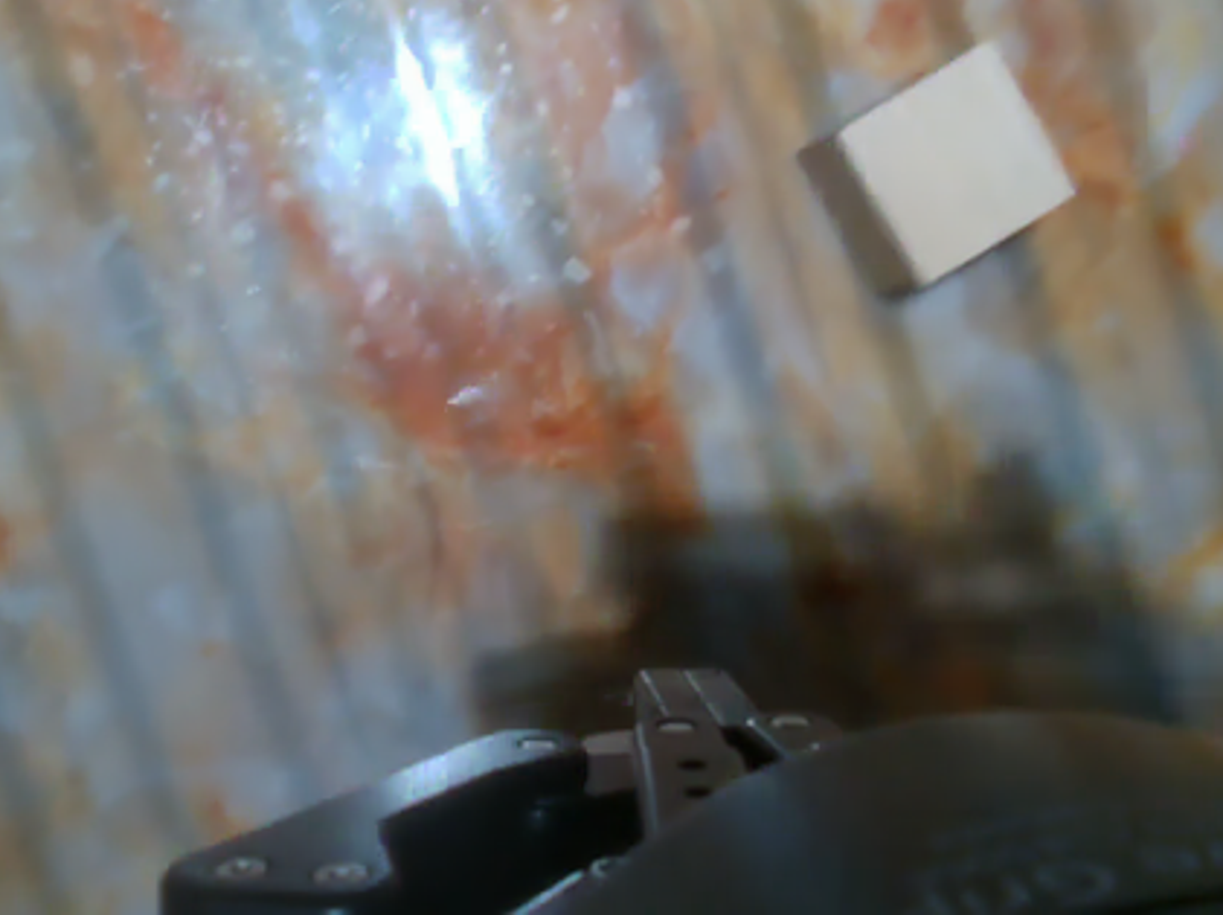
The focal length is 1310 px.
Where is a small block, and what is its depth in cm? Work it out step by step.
Position in the image: (942, 175)
Edges: (843, 231), (1035, 117)
Size in pixels = sqrt((1035 - 843)^2 + (231 - 117)^2) = 223 px
True size: about 6.2 cm
Distance = focal length * true size / size in pixels = 1310 * 6.2 / 223 = 36.4 cm
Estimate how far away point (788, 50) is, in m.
0.416
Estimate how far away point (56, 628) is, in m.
0.435
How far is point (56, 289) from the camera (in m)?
0.427
